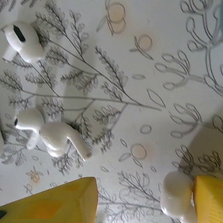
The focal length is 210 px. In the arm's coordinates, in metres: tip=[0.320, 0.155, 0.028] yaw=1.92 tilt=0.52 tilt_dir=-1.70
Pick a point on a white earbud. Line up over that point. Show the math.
White earbud: at (175, 199)
Going straight down, the gripper lands at: (159, 170)
Gap right in the image ~ 0.013 m
Gap up in the image ~ -0.006 m
Image right, in the arm's axes = (cos(yaw), sin(yaw)) = (cos(1.92), sin(1.92)) = (-0.342, 0.940)
Image up, in the arm's axes = (-sin(yaw), cos(yaw)) = (-0.940, -0.342)
Move = gap right * image right + gap up * image up = 0.013 * (-0.342, 0.940) + (-0.006) * (-0.940, -0.342) = (0.001, 0.014) m
Target = tip + move = (0.320, 0.155) + (0.001, 0.014) = (0.321, 0.169) m
Distance to move = sqrt(0.001**2 + 0.014**2) = 0.014 m
Lined up before the move (within 0.02 m)? 0.014 < 0.02, so yes
